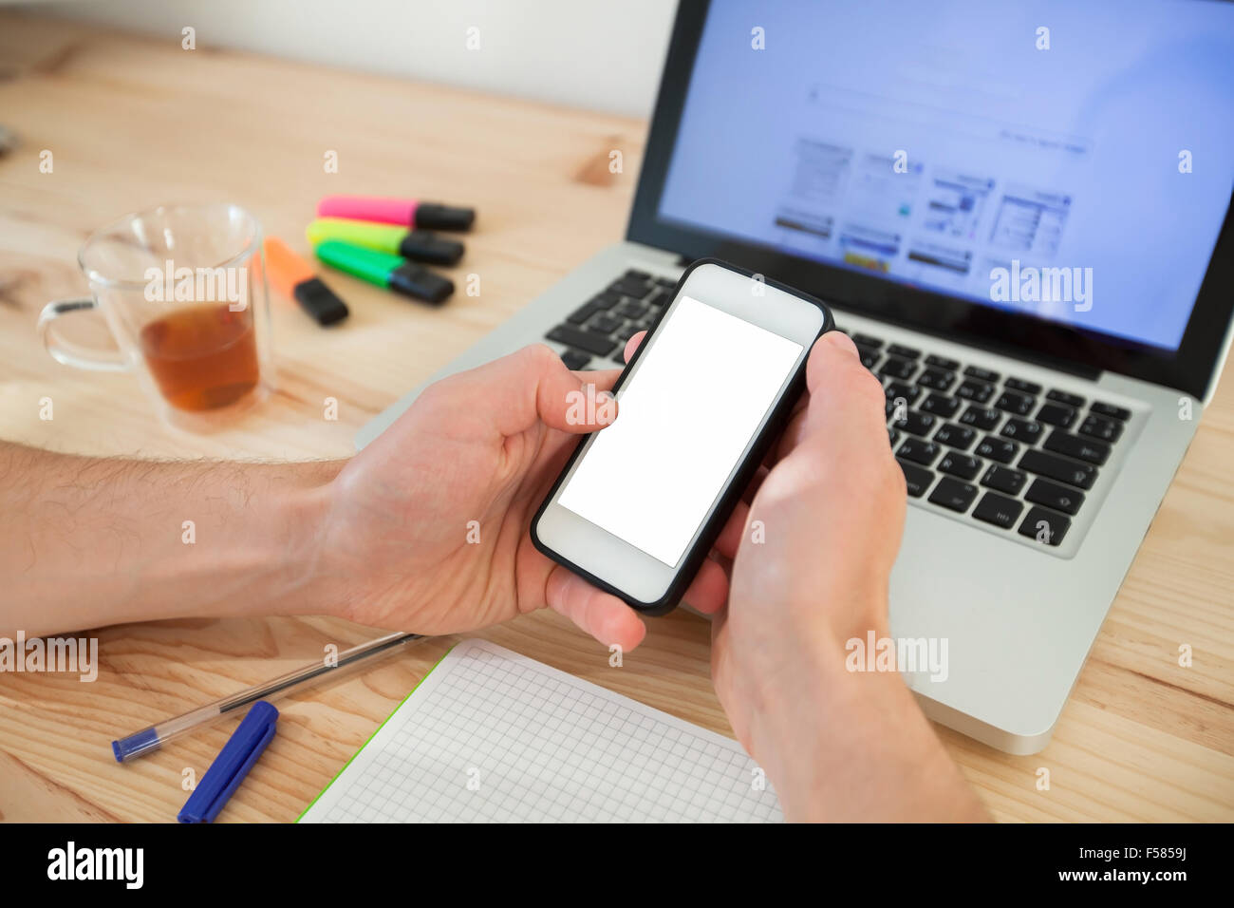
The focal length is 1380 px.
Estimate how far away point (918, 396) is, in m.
0.576
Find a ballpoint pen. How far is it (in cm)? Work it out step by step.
Location: (252, 695)
Endpoints: (114, 752), (422, 633)
Span in pixels = sqrt((422 - 114)^2 + (752 - 633)^2) = 330 px
Real span: about 11.2 cm
Depth = focal length * real span / span in pixels = 1380 * 11.2 / 330 = 46.8 cm
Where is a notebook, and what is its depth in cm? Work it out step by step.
Location: (537, 755)
Endpoints: (363, 747), (763, 773)
Span in pixels = sqrt((763 - 363)^2 + (773 - 747)^2) = 401 px
Real span: about 13.1 cm
Depth = focal length * real span / span in pixels = 1380 * 13.1 / 401 = 45.1 cm
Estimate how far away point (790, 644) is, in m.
0.446
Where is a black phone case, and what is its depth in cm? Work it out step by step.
Location: (733, 485)
Endpoints: (617, 596), (794, 291)
Span in pixels = sqrt((794 - 617)^2 + (596 - 291)^2) = 353 px
Real span: about 12.2 cm
Depth = focal length * real span / span in pixels = 1380 * 12.2 / 353 = 47.7 cm
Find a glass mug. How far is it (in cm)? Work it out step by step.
Location: (177, 311)
Endpoints: (115, 221), (243, 409)
Span in pixels = sqrt((243 - 115)^2 + (409 - 221)^2) = 227 px
Real span: about 10.0 cm
Depth = focal length * real span / span in pixels = 1380 * 10.0 / 227 = 60.8 cm
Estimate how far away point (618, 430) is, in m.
0.496
